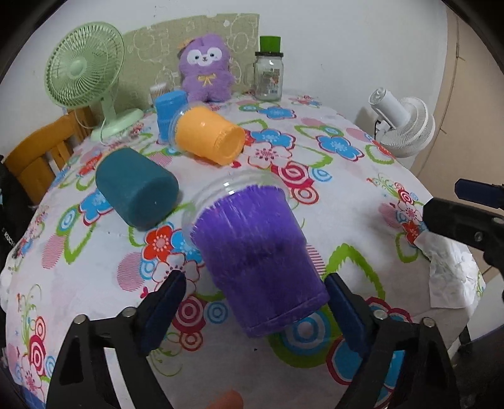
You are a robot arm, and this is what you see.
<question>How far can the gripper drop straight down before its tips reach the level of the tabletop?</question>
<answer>I'd estimate 1.6 centimetres.</answer>
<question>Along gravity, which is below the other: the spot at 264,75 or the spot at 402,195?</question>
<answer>It's the spot at 402,195.</answer>
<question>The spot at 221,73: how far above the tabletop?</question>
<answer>Its height is 8.0 centimetres.</answer>
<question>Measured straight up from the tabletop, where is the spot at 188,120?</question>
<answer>Its height is 5.8 centimetres.</answer>
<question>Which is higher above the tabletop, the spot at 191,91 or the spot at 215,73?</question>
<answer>It's the spot at 215,73.</answer>
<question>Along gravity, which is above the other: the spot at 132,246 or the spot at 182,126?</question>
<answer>The spot at 182,126 is higher.</answer>
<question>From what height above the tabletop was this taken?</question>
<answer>The camera is at 13.9 centimetres.</answer>
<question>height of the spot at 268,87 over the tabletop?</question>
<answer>Its height is 4.2 centimetres.</answer>
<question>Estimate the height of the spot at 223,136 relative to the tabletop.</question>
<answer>Its height is 4.5 centimetres.</answer>
